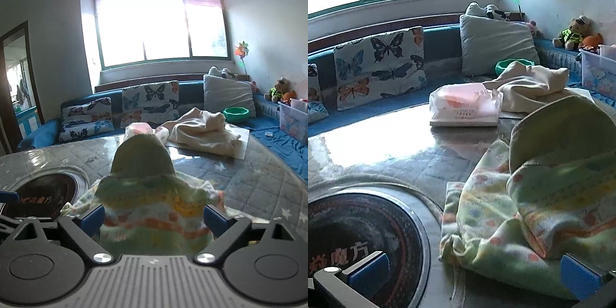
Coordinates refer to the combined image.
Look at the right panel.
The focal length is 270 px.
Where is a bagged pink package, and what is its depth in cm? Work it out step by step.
Position in the image: (465, 106)
Edge pixels: (429, 105), (501, 105)
Apparent span = 501 − 429 = 72 px
Physical span ≈ 12.9 cm
Depth = focal length × physical span / apparent span = 270 × 12.9 / 72 = 48.4 cm
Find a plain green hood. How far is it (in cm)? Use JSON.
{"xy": [567, 131], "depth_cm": 26.0}
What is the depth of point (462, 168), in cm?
37.2
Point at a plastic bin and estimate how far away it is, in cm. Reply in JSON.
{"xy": [614, 75], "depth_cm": 132.7}
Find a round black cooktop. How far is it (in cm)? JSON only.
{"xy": [329, 254], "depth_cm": 26.1}
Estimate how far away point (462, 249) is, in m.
0.23
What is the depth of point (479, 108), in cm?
44.6
